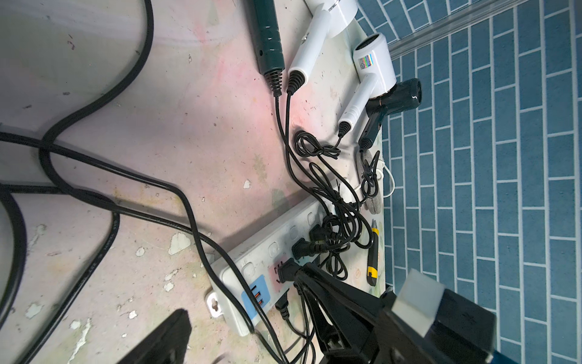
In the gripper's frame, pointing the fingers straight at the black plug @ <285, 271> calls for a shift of 0.1 centimetres to the right and 10.3 centimetres down.
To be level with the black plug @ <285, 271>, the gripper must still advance 12.1 centimetres.
